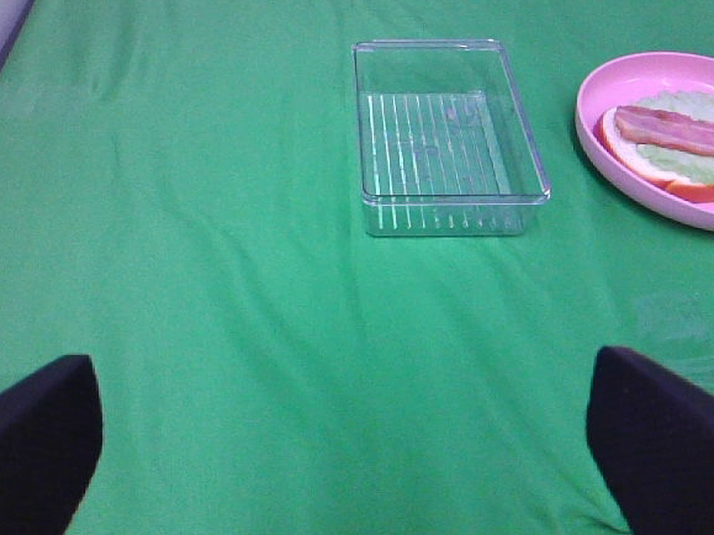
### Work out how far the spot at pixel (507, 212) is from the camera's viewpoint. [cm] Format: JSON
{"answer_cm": 45.7}

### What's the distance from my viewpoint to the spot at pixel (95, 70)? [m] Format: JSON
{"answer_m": 0.562}

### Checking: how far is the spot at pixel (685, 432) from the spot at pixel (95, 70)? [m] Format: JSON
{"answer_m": 0.590}

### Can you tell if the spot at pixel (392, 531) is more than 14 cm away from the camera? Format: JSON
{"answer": true}

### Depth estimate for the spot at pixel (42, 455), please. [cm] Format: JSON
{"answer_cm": 10.0}

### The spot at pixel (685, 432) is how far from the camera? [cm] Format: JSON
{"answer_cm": 9.5}

